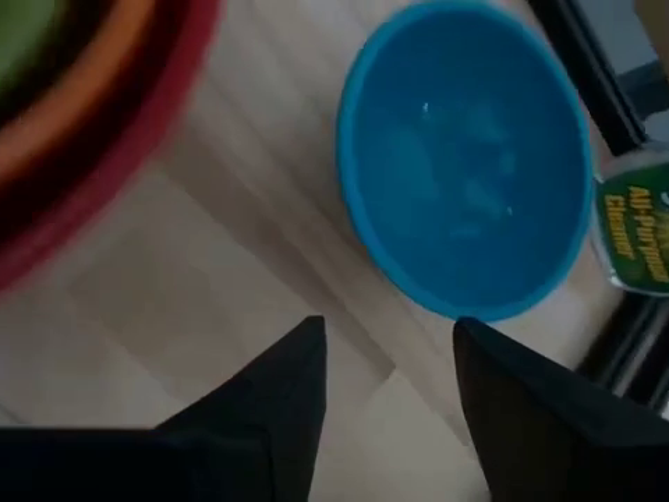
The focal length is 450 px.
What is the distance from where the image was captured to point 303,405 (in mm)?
73

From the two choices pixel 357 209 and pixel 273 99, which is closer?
pixel 357 209

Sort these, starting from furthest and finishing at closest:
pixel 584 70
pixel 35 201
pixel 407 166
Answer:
pixel 584 70
pixel 407 166
pixel 35 201

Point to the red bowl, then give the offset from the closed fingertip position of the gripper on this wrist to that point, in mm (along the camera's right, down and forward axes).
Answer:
(108,181), offset (-67, -35, -1)

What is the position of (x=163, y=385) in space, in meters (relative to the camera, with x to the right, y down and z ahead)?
(-0.080, 0.063, 0.212)

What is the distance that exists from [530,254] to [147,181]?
0.20m

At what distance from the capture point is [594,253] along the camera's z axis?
0.35 meters

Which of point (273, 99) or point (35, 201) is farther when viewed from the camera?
point (273, 99)

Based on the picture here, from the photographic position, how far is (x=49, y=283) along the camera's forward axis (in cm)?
19.4

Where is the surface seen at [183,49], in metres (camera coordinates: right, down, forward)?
(-0.039, -0.052, 0.117)

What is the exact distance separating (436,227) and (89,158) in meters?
0.19

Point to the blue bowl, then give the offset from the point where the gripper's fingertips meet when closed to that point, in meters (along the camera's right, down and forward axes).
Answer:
(464, 166), offset (0.063, -0.068, 0.155)

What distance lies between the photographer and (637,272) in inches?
12.82

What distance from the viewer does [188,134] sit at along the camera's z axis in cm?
22.1

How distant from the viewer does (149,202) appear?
8.35 inches

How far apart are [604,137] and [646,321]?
149 millimetres

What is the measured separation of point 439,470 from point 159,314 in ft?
0.64

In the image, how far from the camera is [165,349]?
21.3 cm

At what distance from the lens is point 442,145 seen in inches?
10.32
